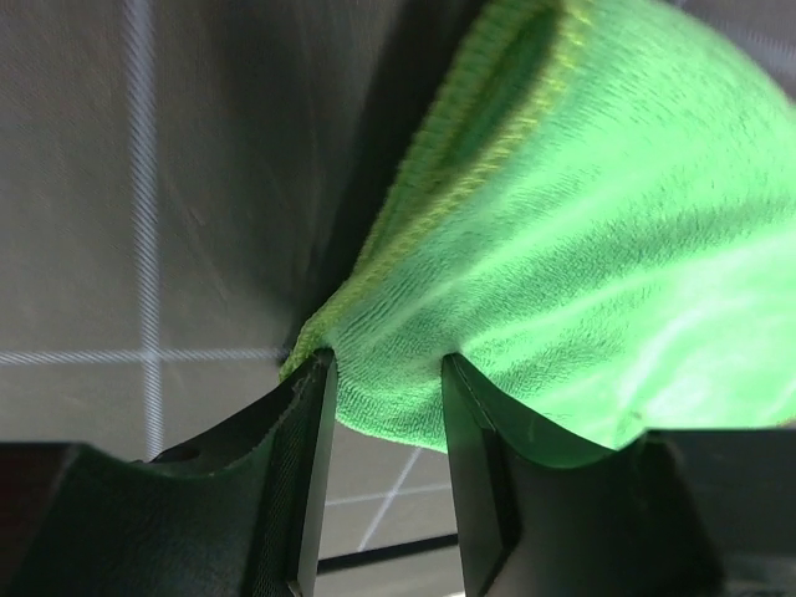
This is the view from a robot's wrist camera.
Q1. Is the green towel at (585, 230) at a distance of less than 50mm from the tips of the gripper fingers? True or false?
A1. false

